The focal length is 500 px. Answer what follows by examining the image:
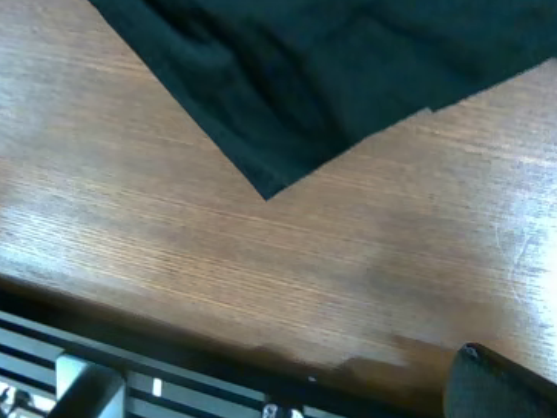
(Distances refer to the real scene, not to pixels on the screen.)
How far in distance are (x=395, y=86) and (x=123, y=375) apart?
0.720ft

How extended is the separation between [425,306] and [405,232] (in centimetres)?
4.1

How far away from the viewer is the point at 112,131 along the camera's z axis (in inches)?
10.10

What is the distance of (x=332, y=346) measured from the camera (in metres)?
0.279

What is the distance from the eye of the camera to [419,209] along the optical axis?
0.241 metres

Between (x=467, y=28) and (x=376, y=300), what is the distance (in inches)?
5.28

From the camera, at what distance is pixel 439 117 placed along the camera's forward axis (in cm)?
22.4

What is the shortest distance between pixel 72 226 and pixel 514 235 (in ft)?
0.759

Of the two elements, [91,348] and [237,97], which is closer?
[237,97]

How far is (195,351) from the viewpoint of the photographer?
296 millimetres

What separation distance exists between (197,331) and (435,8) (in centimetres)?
20.8

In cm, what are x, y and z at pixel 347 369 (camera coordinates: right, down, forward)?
(3.6, 8.7, 28.2)

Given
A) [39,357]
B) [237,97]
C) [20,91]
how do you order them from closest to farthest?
[237,97] → [20,91] → [39,357]

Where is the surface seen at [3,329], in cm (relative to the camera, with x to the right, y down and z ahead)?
(-17.4, 7.7, 29.9)

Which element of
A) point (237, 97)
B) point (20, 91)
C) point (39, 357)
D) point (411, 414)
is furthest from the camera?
point (39, 357)

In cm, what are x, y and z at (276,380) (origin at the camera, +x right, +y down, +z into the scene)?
(-0.2, 9.6, 28.6)

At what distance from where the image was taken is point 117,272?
0.290 metres

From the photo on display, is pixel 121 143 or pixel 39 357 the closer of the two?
pixel 121 143

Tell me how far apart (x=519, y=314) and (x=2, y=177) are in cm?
28.8

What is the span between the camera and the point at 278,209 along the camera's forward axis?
0.255 meters

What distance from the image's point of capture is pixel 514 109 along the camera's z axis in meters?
0.218

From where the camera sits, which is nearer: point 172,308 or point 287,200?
point 287,200

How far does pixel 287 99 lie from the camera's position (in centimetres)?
23.2
